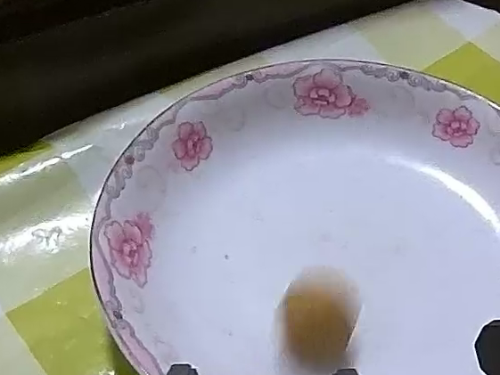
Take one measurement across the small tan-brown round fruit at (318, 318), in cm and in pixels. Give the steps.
True span ≈ 2.4 cm
Edge pixels: (278, 309), (355, 326)
Span in the image = sqrt((355 - 278)^2 + (326 - 309)^2) = 79 px
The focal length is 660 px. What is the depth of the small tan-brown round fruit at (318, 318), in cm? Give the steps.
Distance = focal length * true span / span in the image = 660 * 2.4 / 79 = 20.1 cm
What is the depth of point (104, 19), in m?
0.27
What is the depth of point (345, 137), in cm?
27.2
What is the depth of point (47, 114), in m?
0.28
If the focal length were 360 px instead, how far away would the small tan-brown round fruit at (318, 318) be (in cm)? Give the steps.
Distance = focal length * true span / span in the image = 360 * 2.4 / 79 = 10.9 cm
